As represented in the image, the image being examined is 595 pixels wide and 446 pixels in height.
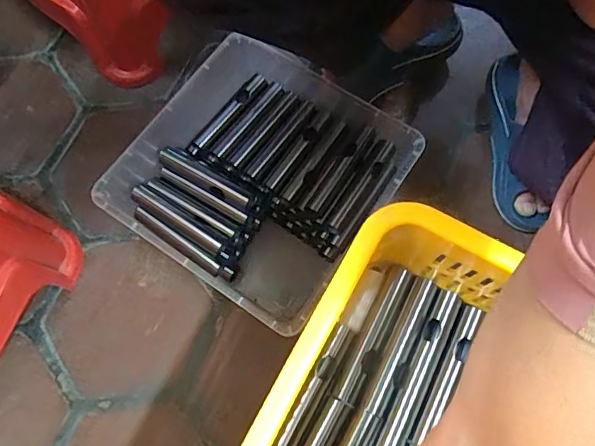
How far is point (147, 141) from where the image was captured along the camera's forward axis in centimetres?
60.7

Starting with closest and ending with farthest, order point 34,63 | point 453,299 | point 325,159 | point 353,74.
1. point 453,299
2. point 325,159
3. point 353,74
4. point 34,63

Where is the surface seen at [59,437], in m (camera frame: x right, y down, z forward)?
(-0.307, 0.277, 0.612)

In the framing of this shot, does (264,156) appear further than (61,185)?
No

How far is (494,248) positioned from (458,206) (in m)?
0.363

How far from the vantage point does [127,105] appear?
2.521ft

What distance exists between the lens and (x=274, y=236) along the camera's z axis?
0.692m

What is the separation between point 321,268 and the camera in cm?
68.4

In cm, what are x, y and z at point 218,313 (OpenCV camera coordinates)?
(-10.9, 12.5, 65.7)

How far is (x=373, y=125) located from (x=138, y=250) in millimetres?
375

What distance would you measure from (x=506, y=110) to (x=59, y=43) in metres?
0.724

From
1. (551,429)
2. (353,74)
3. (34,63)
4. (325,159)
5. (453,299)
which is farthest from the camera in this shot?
(34,63)

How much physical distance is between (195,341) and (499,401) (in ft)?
1.646

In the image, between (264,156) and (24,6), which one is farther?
(24,6)

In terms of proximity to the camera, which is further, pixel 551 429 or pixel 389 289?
pixel 389 289

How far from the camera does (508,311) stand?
211 mm

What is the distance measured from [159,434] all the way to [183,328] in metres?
0.135

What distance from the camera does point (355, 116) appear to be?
25.61 inches

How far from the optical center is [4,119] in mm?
754

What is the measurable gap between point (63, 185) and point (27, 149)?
97mm

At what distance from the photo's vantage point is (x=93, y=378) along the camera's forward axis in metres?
0.631

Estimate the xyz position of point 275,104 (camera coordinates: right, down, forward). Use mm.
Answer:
(-31, -165, 665)

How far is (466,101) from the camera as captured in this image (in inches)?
29.99
